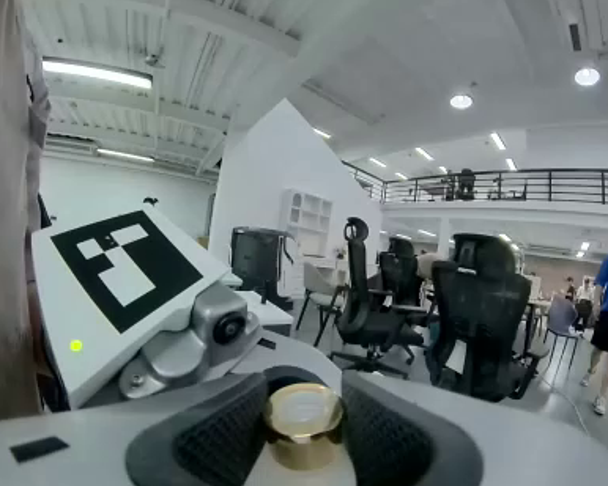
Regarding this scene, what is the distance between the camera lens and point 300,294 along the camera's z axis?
121.44 inches

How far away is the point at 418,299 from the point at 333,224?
9.493 feet

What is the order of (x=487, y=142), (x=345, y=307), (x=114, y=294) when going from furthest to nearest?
(x=487, y=142)
(x=345, y=307)
(x=114, y=294)

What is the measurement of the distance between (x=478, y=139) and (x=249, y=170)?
589.0cm

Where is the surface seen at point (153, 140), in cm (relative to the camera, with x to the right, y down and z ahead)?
(-277.4, -193.6, 385.4)

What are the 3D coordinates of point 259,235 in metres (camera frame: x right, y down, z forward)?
(-0.509, -0.092, 2.680)

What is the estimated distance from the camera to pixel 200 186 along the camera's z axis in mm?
5157

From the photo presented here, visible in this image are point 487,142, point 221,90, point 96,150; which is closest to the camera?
point 221,90

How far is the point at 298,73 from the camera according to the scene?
174.7 centimetres

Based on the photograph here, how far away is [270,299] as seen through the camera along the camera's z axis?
9.137 feet

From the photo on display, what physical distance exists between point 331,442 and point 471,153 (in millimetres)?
7319

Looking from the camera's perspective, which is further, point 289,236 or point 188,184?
point 188,184

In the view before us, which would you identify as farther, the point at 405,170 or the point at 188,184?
the point at 405,170

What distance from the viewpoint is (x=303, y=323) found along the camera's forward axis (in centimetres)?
261.6

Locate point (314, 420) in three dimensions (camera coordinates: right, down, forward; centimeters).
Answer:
(0.5, 7.8, 8.9)

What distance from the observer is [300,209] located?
4.188 metres

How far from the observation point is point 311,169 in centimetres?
430.5

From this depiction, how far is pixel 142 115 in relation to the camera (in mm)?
3091

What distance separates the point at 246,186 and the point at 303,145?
1.514 metres

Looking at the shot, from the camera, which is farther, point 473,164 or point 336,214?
point 473,164

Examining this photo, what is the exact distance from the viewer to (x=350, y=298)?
1.560 meters

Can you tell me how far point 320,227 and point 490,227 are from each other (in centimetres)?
410.6

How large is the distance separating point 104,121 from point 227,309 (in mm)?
5073
